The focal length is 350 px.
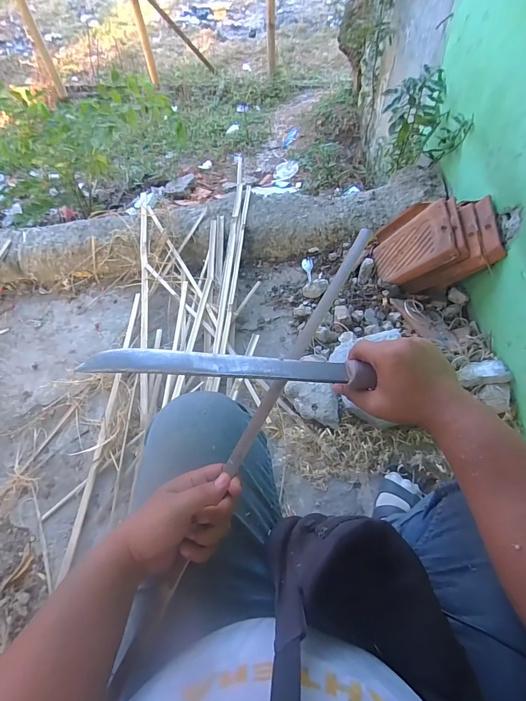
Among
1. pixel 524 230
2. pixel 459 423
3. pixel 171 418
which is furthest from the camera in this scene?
pixel 524 230

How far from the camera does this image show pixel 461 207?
0.933 m

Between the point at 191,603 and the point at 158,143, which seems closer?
the point at 191,603

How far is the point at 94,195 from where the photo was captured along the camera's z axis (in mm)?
1949

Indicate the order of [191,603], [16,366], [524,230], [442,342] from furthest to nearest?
1. [16,366]
2. [442,342]
3. [524,230]
4. [191,603]

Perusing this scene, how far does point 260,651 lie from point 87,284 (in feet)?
3.756

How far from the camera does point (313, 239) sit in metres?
1.164

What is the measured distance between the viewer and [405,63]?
1471 millimetres

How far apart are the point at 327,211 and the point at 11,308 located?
1.076 m

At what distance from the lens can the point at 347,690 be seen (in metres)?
0.265

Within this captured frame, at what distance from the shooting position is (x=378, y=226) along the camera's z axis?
3.702 feet

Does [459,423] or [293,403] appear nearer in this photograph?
[459,423]

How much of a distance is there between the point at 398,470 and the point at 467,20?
1250mm

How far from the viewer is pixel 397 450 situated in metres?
0.824

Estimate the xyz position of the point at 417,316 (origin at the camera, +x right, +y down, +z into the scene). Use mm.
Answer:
(436, -97, 992)

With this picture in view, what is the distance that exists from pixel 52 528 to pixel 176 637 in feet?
1.851

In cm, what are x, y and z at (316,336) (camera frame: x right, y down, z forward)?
(15.4, -4.0, 100.9)

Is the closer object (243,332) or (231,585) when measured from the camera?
(231,585)

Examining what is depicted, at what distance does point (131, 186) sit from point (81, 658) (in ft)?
7.108

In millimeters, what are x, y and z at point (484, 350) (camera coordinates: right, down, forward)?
(558, 1, 883)

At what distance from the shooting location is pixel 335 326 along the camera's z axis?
101.2 cm

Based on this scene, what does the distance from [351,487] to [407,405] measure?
511 mm

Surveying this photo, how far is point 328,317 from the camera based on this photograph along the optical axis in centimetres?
103.4
